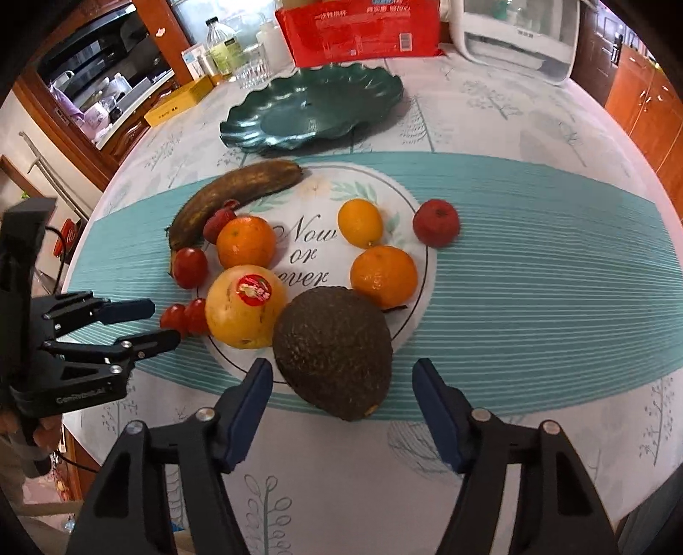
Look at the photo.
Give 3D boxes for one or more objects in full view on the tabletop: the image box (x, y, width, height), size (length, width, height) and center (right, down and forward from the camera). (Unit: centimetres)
- dark avocado: [272, 286, 121, 135], [5.9, 5.5, 5.4], [0.0, 4.1, 13.3] cm
- dark red round fruit: [412, 199, 49, 49], [3.1, 2.8, 2.7], [6.5, -3.4, 17.0] cm

